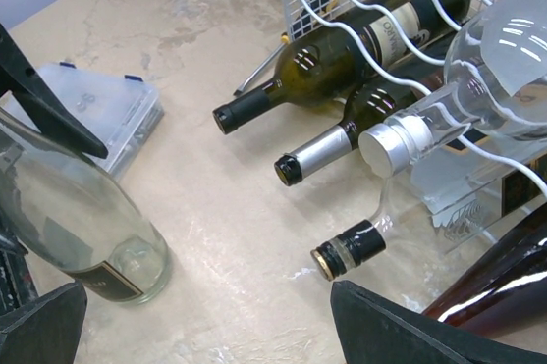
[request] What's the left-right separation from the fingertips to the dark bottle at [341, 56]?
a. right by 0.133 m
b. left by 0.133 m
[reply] a
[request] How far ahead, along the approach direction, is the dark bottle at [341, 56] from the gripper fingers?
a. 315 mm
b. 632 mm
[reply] a
